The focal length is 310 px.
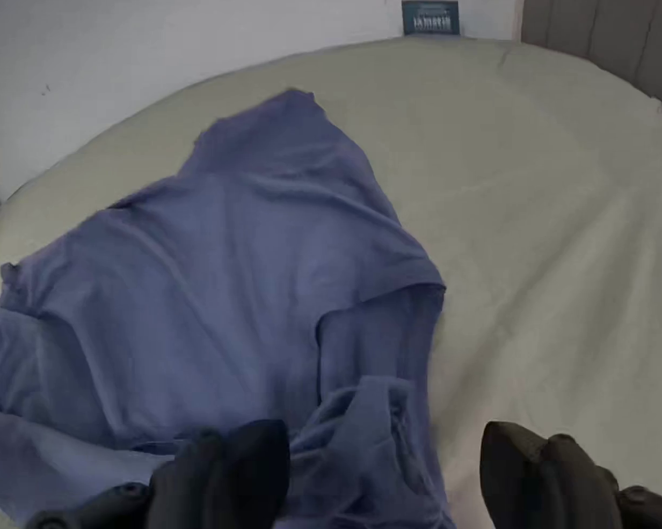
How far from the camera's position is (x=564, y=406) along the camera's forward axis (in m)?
0.116

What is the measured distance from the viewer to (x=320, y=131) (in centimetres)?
30.0

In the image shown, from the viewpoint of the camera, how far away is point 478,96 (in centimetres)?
33.7

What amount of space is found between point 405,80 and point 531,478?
1.634 ft

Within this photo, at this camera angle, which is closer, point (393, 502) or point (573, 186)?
point (393, 502)

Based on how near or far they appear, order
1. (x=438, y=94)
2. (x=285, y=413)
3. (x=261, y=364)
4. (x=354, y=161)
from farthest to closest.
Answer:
(x=438, y=94), (x=354, y=161), (x=261, y=364), (x=285, y=413)

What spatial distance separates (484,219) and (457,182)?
46 mm

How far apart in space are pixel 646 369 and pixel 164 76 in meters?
1.146

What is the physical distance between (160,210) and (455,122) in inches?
12.41

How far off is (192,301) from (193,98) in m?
0.614

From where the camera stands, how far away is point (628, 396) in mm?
105

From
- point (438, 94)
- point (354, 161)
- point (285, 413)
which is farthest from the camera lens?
point (438, 94)

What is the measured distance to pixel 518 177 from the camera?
0.223m

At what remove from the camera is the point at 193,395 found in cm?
18.7

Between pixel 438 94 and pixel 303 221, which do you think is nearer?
pixel 303 221

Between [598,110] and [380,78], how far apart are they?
336 millimetres

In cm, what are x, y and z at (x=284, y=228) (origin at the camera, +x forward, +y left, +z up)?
(23.4, 3.6, 2.8)

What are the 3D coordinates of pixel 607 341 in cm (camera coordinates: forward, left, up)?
(12.7, -16.5, -4.5)

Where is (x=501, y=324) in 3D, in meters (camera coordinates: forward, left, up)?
(0.153, -0.097, -0.034)

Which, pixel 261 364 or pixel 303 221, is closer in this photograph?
pixel 261 364

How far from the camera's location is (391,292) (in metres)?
0.177

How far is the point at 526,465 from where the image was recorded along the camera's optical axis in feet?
0.215

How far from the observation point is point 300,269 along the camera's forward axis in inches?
8.98
